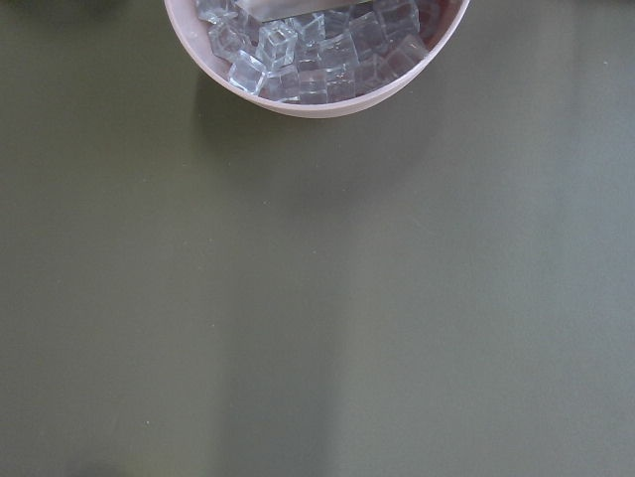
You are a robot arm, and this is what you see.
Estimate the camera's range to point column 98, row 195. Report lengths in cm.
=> 39.1 centimetres
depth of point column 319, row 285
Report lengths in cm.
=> 36.6 centimetres
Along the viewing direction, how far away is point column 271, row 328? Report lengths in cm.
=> 36.8 centimetres
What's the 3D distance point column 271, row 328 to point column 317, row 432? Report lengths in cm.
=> 8.8 centimetres
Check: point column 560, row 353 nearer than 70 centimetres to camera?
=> yes
